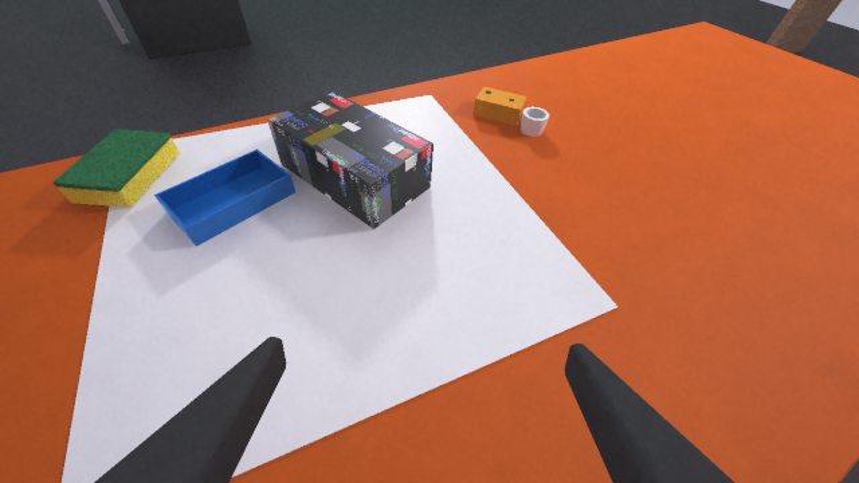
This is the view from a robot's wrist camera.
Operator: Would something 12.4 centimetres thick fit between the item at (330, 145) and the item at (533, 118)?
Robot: yes
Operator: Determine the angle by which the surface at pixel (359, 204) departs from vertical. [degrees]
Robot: 0
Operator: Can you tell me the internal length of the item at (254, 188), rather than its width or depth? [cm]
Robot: 10.8
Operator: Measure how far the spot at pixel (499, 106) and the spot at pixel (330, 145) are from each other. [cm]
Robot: 27.0
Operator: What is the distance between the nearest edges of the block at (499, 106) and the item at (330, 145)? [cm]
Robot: 17.4
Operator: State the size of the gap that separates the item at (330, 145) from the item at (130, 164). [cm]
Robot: 12.8
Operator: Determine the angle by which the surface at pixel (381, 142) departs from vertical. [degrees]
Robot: 90
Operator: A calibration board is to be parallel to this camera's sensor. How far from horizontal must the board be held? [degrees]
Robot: 41
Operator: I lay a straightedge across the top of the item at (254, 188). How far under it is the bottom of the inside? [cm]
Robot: 2.3
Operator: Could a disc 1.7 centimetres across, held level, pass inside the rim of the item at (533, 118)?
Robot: yes
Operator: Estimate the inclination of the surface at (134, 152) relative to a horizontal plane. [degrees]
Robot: 0
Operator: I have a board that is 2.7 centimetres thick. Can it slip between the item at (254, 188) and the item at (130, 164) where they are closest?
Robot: yes
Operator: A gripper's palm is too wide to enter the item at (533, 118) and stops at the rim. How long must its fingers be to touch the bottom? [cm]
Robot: 2.1
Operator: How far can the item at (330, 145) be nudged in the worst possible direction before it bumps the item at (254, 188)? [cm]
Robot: 1.7
